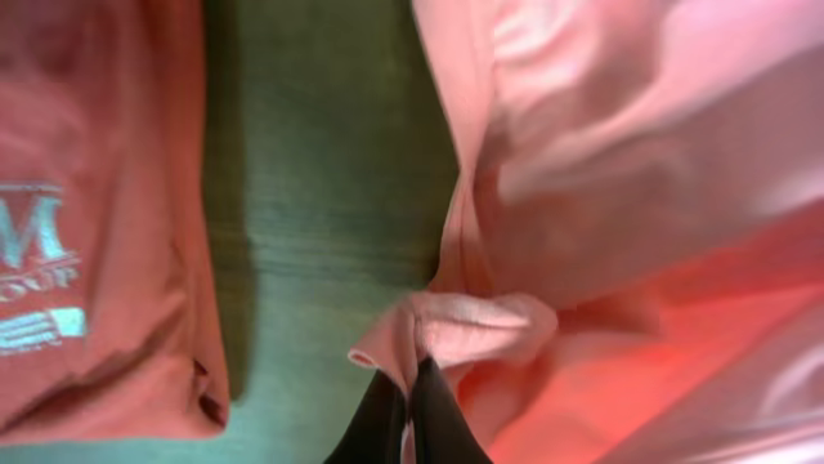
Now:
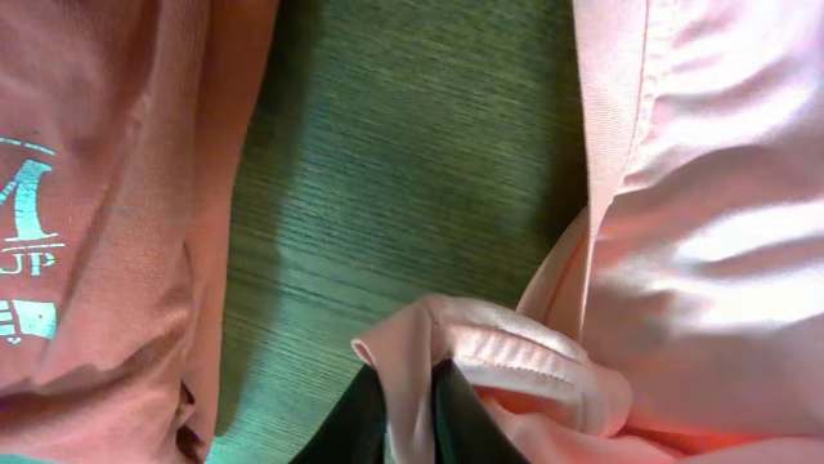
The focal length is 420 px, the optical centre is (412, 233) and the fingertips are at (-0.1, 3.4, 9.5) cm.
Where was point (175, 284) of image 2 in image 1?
[171, 274]
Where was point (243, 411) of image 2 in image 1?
[250, 377]
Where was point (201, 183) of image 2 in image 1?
[175, 193]
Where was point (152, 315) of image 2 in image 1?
[158, 300]
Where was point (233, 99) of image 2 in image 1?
[185, 124]
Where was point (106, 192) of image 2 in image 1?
[105, 214]
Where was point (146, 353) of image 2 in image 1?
[159, 332]
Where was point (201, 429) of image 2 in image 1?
[218, 396]
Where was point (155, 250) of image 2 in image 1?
[151, 253]
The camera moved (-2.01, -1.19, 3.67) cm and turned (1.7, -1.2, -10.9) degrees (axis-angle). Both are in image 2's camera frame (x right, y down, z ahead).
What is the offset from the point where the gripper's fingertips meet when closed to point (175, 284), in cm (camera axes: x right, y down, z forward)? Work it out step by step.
Same point in image 1: (171, 274)
Lens distortion: small
Without the rotation = (171, 274) rotated by (-1.7, 1.2, 10.9) degrees = (178, 241)
Disparity in y = 241 - 284 = -43 px
Pixels from centre = 241 - 233 = 8 px
Depth = (focal length * move down - pixels from centre * move ahead) / disparity = (420 * (-1.19) - 8 * 3.67) / (-43) = (-499.8 - 29.36) / (-43) = -529.16 / (-43) = 12.3 cm
Right of the camera = (x - centre x) * depth / focal length = (175 - 412) * 12.3 / 420 = -6.9 cm
Down from the camera = (y - centre y) * depth / focal length = (284 - 233) * 12.3 / 420 = 1.5 cm
From the fingertips = (right, down, depth) - fingertips = (-6.9, 1.5, 12.3) - (-0.1, 3.4, 9.5) = (-6.8, -1.9, 2.8) cm
Between the fingers? no
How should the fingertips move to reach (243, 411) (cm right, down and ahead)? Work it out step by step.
Same point in image 1: (250, 377)
Lens distortion: small
Without the rotation = (250, 377) rotated by (-1.7, 1.2, 10.9) degrees = (233, 357)
Disparity in y = 357 - 411 = -54 px
Pixels from centre = 357 - 233 = 124 px
Depth = (focal length * move down - pixels from centre * move ahead) / disparity = (420 * (-1.19) - 124 * 3.67) / (-54) = (-499.8 - 455.08) / (-54) = -954.88 / (-54) = 17.7 cm
Right of the camera = (x - centre x) * depth / focal length = (243 - 412) * 17.7 / 420 = -7.1 cm
Down from the camera = (y - centre y) * depth / focal length = (411 - 233) * 17.7 / 420 = 7.5 cm
From the fingertips = (right, down, depth) - fingertips = (-7.1, 7.5, 17.7) - (-0.1, 3.4, 9.5) = (-7.0, 4.1, 8.2) cm
Between the fingers? no
